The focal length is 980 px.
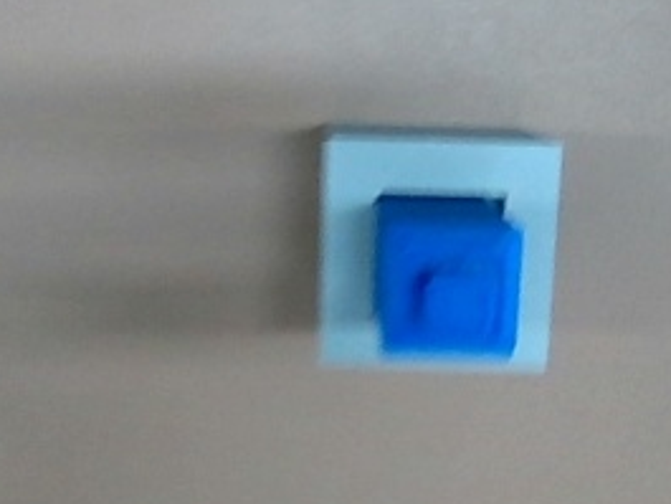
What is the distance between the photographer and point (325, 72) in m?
0.454

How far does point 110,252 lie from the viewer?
1.542 ft

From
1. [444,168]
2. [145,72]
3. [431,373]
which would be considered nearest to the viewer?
[444,168]

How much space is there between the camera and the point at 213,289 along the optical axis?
1.556 ft

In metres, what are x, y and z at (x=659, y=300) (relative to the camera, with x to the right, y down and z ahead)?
(0.158, 0.023, 0.478)

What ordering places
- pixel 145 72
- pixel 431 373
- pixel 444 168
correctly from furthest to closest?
1. pixel 431 373
2. pixel 145 72
3. pixel 444 168

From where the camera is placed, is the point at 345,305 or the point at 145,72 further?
the point at 145,72

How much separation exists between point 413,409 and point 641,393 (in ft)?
0.371

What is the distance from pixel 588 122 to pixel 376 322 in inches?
5.82

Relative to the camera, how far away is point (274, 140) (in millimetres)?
460

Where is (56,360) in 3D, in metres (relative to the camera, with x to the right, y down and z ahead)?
(-0.137, 0.053, 0.481)

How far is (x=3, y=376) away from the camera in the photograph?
18.97 inches

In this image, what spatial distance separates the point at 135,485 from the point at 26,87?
0.204 meters

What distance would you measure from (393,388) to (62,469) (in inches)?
6.74

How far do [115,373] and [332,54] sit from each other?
188 mm

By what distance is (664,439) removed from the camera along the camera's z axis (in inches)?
19.38

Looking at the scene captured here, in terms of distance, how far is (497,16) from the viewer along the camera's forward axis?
0.450 meters

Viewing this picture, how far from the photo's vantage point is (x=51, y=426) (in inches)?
19.19

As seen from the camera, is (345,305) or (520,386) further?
(520,386)

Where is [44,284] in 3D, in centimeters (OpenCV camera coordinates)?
(-14.1, 1.6, 47.3)

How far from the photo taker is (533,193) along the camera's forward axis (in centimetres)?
39.1

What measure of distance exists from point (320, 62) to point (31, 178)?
0.486ft

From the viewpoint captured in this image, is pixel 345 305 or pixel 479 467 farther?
pixel 479 467
